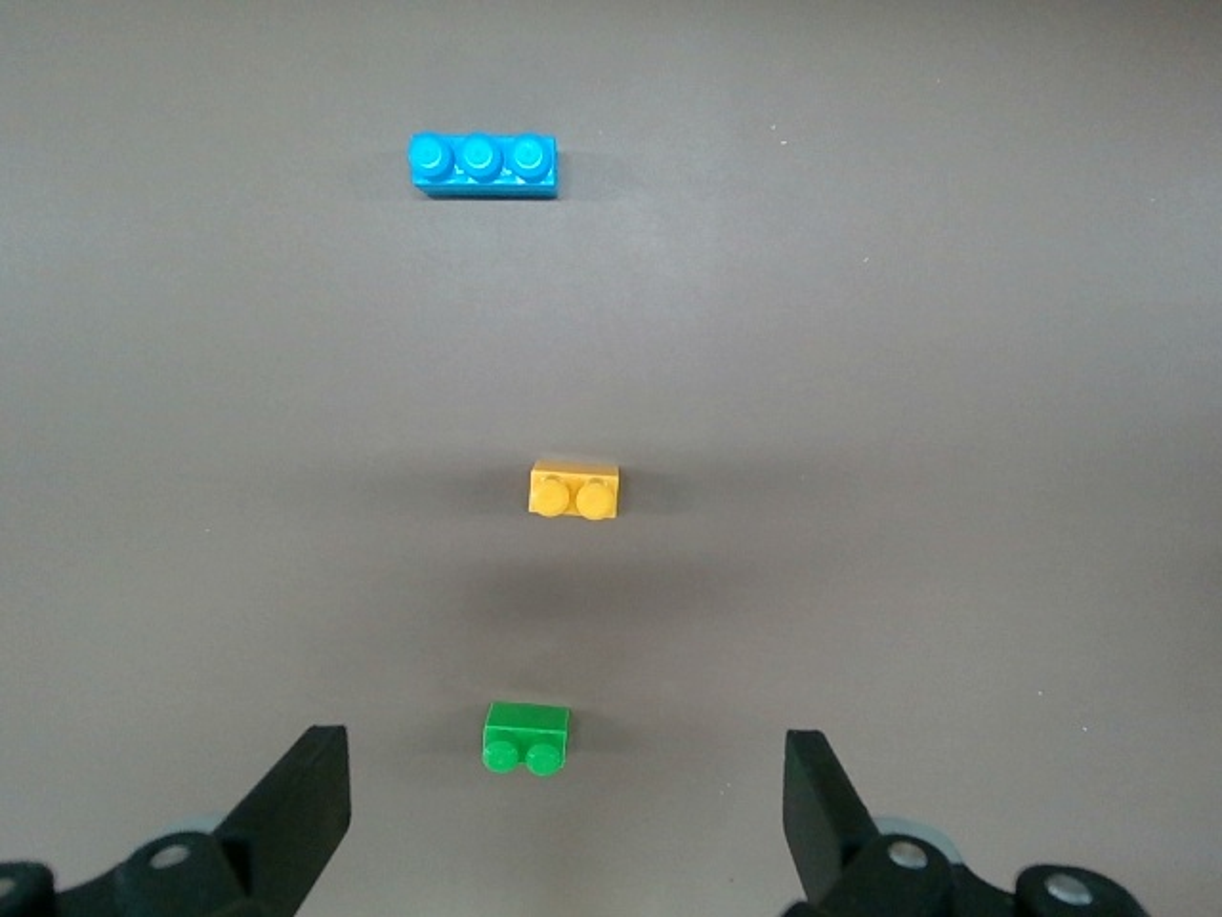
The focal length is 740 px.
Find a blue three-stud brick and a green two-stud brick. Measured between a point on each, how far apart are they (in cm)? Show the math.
Blue three-stud brick: pixel (482, 165), depth ~ 47.7 cm
Green two-stud brick: pixel (526, 738), depth ~ 56.4 cm
Offset across the image ~ 40.3 cm
Depth offset = 56.4 - 47.7 = 8.7 cm
Distance = sqrt(offset across the image**2 + depth offset**2) = sqrt(40.3**2 + 8.7**2) = 41.2 cm
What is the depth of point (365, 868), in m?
0.62
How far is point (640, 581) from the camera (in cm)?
58.0
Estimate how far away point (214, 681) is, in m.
0.59
